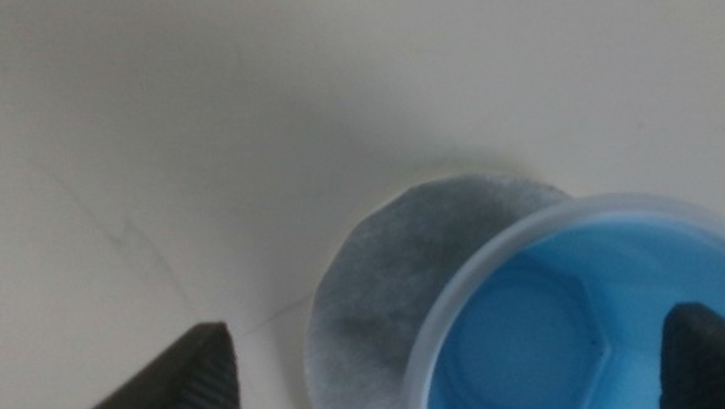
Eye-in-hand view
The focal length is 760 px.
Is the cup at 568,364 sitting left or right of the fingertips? right
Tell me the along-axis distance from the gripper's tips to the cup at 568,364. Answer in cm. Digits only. 6.5
